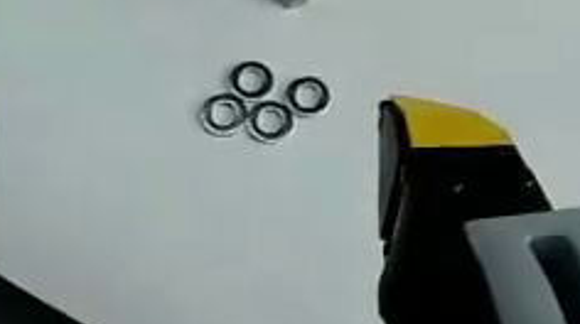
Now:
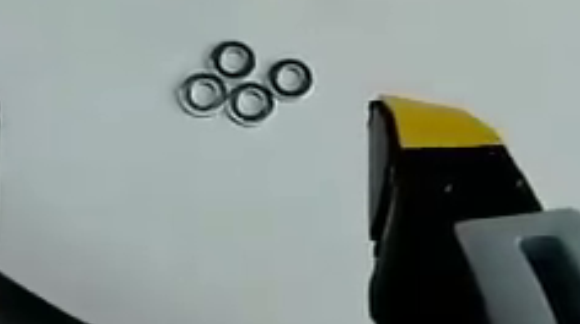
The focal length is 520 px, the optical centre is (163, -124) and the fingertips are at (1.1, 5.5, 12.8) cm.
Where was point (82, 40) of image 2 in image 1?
[101, 67]
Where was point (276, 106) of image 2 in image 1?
[295, 123]
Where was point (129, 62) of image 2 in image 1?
[146, 87]
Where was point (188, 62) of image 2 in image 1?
[207, 84]
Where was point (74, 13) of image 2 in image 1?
[93, 41]
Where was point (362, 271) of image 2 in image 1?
[372, 271]
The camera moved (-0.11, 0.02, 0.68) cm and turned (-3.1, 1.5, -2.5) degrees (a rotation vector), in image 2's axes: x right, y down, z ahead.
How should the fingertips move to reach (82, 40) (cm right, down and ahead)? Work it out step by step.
In image 1: (101, 67)
Lens distortion: small
Without the rotation = (101, 67) rotated by (3.1, -1.5, 2.5) degrees = (81, 33)
Disparity in y = 33 - 40 = -7 px, too small to triangulate
Estimated depth ≈ 22.4 cm
Right of the camera ≈ -3.7 cm
Down from the camera ≈ 7.4 cm
Offset = (right, down, depth) - fingertips = (-3.7, 7.4, 22.4) - (1.1, 5.5, 12.8) = (-4.8, 1.9, 9.6) cm
Would closing now pinch that exact spot? no
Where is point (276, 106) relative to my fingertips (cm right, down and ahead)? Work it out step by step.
In image 1: (295, 123)
Lens distortion: too large to triangulate
Estimated depth ≈ 19.6 cm
Right of the camera ≈ 4.7 cm
Down from the camera ≈ 9.5 cm
Offset = (right, down, depth) - fingertips = (4.7, 9.5, 19.6) - (1.1, 5.5, 12.8) = (3.6, 4.0, 6.8) cm
Would closing now pinch that exact spot? no
